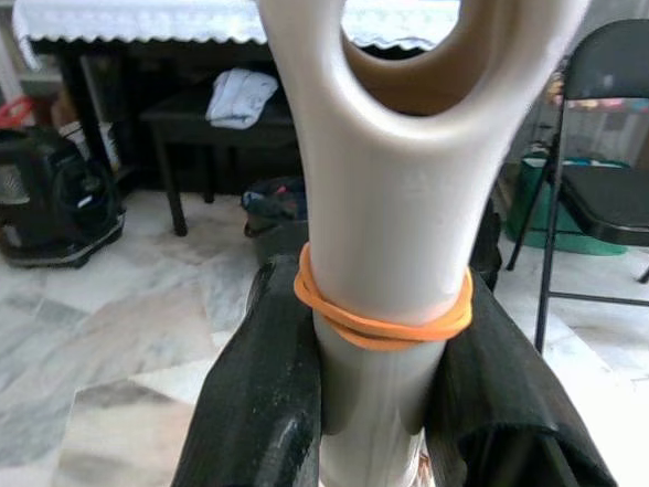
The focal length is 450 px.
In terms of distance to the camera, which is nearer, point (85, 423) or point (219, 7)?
point (85, 423)

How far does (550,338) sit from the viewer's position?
117.2 centimetres

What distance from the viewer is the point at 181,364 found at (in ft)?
3.665

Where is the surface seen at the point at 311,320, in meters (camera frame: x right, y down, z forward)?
(-0.002, 0.012, 0.070)

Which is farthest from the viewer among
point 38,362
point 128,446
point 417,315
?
point 38,362

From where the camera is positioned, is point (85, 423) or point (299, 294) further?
point (85, 423)

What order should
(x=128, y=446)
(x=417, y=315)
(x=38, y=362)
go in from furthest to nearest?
(x=38, y=362), (x=128, y=446), (x=417, y=315)

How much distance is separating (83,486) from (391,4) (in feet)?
4.235

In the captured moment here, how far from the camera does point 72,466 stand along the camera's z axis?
2.980 ft

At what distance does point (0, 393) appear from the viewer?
1.052m

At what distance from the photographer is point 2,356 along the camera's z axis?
3.760 ft

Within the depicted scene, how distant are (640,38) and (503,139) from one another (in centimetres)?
126.6

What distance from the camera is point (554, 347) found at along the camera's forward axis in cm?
114.6

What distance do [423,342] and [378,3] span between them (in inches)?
50.16

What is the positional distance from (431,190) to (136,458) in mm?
1043

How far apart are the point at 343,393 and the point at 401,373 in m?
0.011

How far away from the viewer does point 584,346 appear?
1.148 m

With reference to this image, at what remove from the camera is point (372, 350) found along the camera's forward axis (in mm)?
61

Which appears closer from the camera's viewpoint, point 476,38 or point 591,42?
point 476,38

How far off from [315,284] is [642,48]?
50.57 inches

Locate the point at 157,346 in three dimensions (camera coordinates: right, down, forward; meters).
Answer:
(-0.433, 0.266, 1.172)

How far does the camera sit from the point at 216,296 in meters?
1.338

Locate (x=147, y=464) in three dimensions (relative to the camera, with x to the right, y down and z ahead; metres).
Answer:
(-0.356, 0.444, 0.907)
